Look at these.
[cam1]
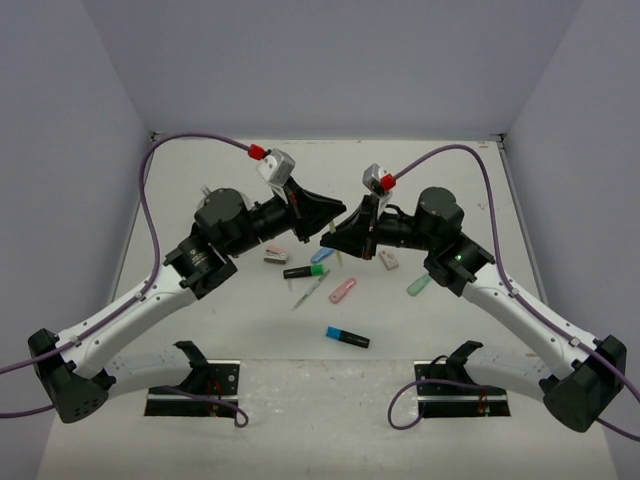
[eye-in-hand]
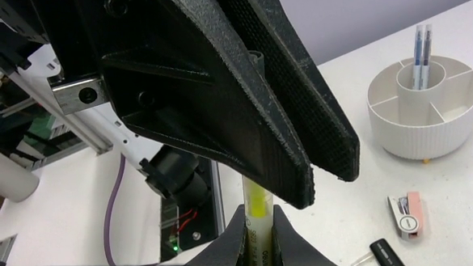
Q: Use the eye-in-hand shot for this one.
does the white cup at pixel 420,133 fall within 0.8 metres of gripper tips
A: Yep
